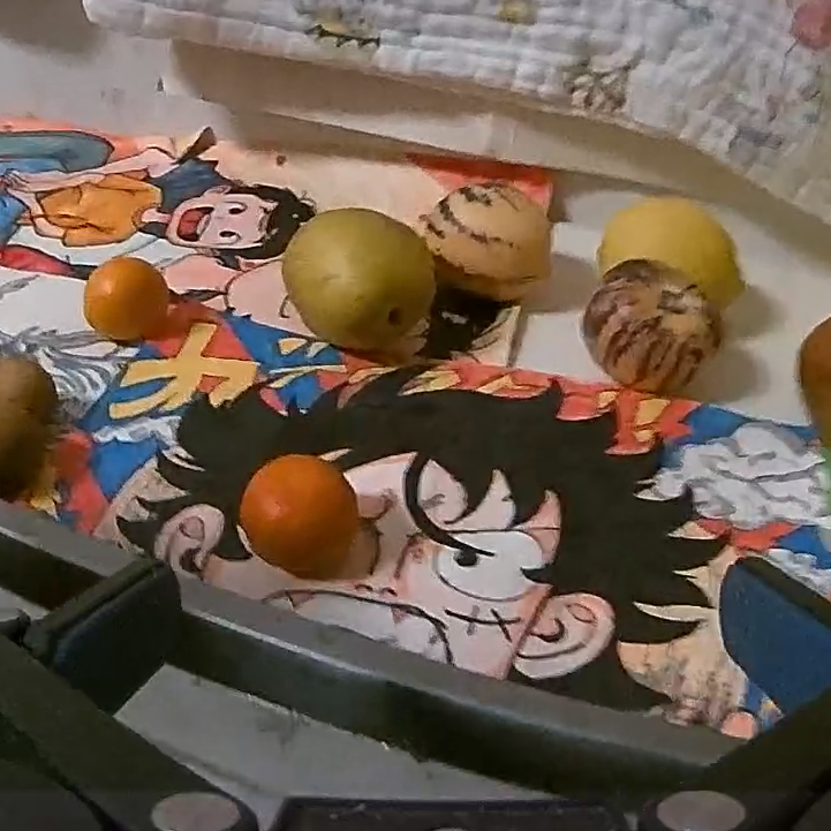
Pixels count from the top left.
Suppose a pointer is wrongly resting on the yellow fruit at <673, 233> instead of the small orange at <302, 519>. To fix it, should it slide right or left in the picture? left
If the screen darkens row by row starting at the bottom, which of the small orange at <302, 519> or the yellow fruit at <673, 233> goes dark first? the small orange
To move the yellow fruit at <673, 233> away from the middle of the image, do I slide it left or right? right
